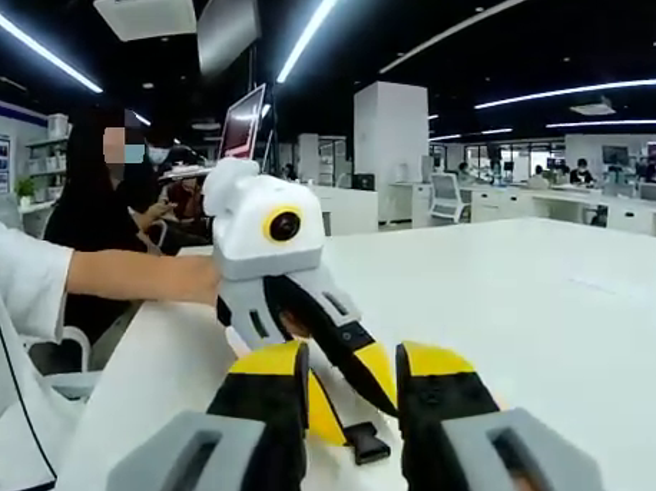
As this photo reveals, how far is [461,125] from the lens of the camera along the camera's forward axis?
16.412 ft

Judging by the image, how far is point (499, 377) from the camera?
0.189 metres

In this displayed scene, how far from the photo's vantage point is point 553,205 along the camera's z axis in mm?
2385

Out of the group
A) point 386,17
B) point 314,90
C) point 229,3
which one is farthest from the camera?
point 314,90

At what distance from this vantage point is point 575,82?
9.921 feet

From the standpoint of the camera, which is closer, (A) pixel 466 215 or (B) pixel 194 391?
(B) pixel 194 391

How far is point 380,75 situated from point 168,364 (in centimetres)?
529.7

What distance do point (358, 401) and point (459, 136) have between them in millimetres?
5928

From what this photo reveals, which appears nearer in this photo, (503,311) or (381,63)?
(503,311)

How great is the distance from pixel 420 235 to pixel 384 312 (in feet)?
1.439

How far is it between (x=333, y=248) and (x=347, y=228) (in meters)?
1.679

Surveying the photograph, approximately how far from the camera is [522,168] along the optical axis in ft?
14.941

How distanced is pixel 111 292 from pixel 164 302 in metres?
0.083

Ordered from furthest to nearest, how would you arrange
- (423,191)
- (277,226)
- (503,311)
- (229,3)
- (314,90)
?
(314,90) > (423,191) > (229,3) > (503,311) > (277,226)

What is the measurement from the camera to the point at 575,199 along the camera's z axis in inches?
76.41

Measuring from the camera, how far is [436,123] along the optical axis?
5.219m

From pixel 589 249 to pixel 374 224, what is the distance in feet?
6.214

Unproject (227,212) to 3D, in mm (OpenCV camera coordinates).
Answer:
(-71, -22, 201)

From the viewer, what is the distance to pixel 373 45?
11.195ft

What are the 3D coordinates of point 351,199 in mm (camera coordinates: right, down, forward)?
(179, -349, 2272)

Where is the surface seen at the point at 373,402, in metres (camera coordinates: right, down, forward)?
(0.025, 0.096, 0.163)

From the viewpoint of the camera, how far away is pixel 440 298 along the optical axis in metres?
0.349

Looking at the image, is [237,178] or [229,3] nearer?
[237,178]
